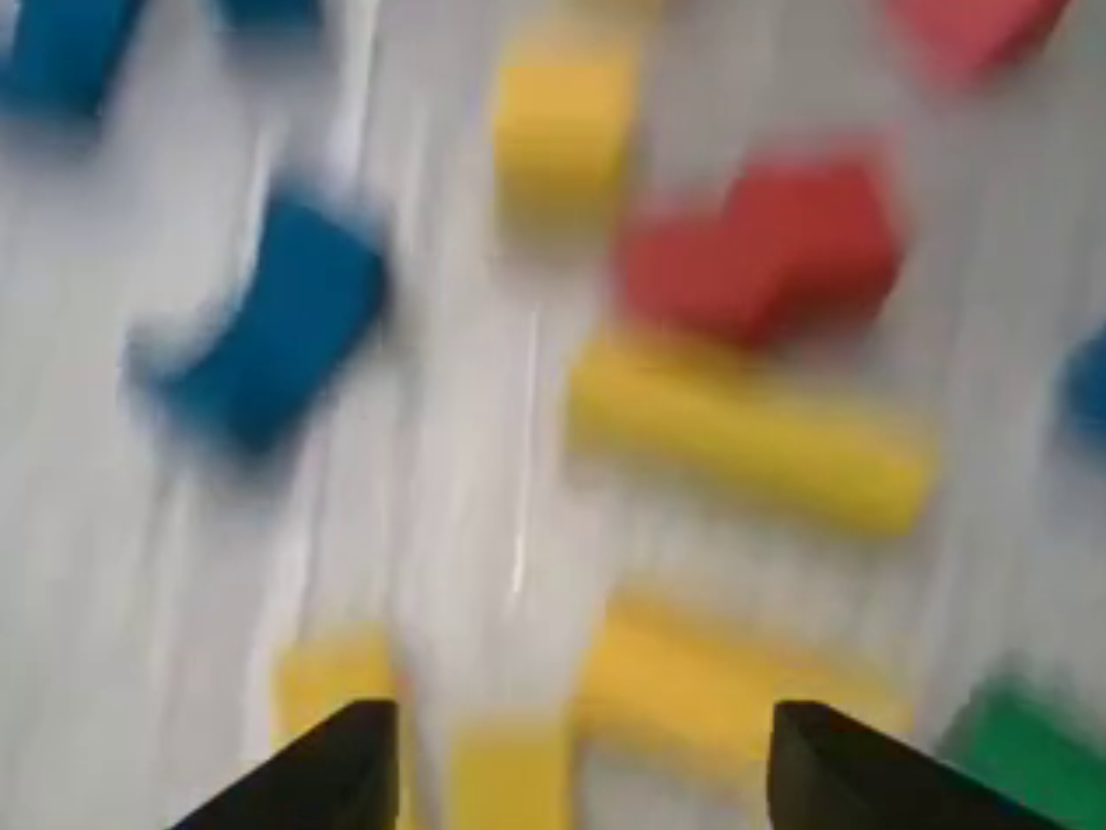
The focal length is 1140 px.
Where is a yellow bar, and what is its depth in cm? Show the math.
Location: (824, 457)
Endpoints: (572, 375), (929, 488)
Size in the image = √((929 − 572)² + (488 − 375)²) = 374 px
Physical size ≈ 7.5 cm
Distance = focal length × physical size / size in the image = 1140 × 7.5 / 374 = 22.9 cm
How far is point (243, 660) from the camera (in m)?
0.252
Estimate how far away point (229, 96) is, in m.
0.296
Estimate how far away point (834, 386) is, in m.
0.260
